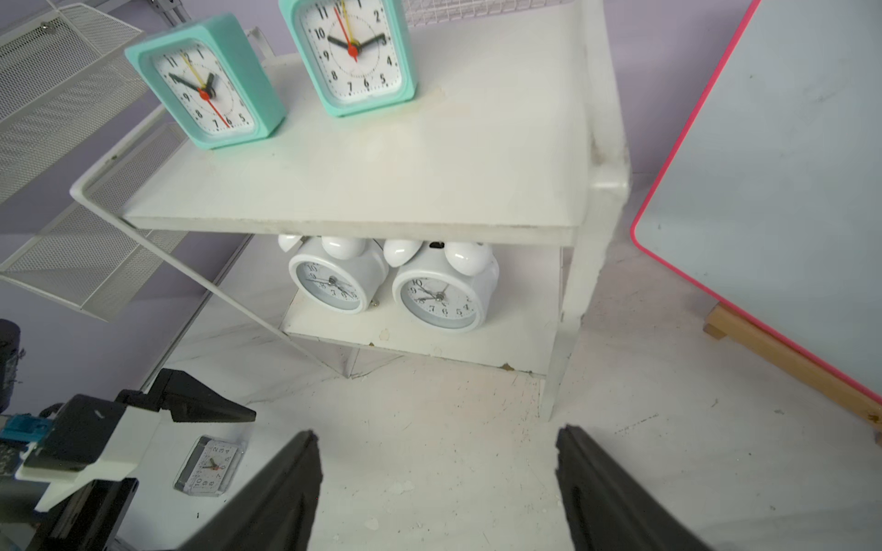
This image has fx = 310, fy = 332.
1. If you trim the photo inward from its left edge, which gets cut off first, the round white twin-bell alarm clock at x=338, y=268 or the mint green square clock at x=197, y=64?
the mint green square clock
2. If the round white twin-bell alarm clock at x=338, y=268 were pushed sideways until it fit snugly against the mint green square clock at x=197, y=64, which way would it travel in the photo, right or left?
left
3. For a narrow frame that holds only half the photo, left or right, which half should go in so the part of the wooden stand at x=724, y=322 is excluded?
left
